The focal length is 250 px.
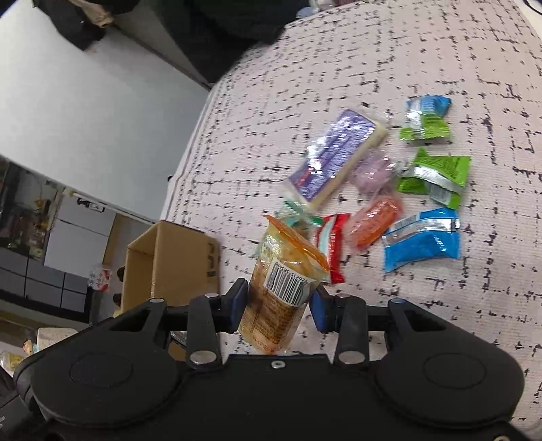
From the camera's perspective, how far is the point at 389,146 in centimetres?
21.8

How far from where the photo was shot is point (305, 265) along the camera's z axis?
4.45 inches

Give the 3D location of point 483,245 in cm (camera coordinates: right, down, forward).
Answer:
(15.1, 1.6, 14.0)

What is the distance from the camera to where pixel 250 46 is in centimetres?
48.0

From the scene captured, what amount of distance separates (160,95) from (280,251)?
1.51 meters

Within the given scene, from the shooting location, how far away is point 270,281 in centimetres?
12.0

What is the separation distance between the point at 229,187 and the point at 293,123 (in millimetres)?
133

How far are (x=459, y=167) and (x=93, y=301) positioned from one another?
326.6 centimetres

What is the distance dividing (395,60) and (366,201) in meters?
0.19

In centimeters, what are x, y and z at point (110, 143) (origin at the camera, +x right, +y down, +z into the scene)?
(-88.7, -42.1, 107.7)

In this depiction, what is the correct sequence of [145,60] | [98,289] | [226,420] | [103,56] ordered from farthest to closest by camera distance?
[98,289] → [145,60] → [103,56] → [226,420]

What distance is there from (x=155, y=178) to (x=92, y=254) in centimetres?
142.3

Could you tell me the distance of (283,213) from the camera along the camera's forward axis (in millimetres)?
289

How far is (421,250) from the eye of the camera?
0.16 metres

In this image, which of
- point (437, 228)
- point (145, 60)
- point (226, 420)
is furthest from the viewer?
point (145, 60)

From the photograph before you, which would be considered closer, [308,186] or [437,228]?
[437,228]

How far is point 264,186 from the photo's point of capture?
32.4 cm

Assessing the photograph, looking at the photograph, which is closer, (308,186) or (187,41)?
(308,186)

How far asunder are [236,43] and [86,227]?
2321mm

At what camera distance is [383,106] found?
234mm

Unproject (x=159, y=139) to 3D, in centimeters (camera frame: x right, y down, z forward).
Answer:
(-68.4, -48.3, 128.7)

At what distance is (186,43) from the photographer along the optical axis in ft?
1.43

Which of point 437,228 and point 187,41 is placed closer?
point 437,228
